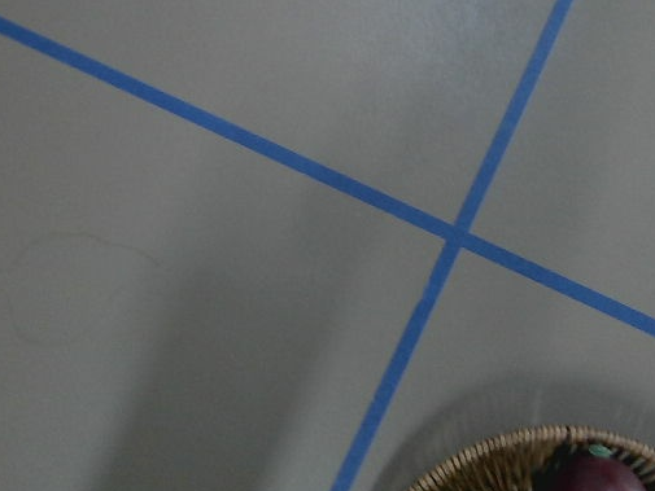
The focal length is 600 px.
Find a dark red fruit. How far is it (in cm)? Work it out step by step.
Position in the image: (586, 476)
Opposite edges: (555, 476), (636, 476)
Span in the image = 636 - 555 = 81 px
Real span: about 3.8 cm
Depth = focal length * real span / span in the image = 600 * 3.8 / 81 = 28.1 cm
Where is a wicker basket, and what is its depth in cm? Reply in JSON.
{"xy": [500, 467], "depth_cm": 32.1}
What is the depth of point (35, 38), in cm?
37.5
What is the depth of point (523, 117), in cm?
38.3
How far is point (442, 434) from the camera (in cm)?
34.8
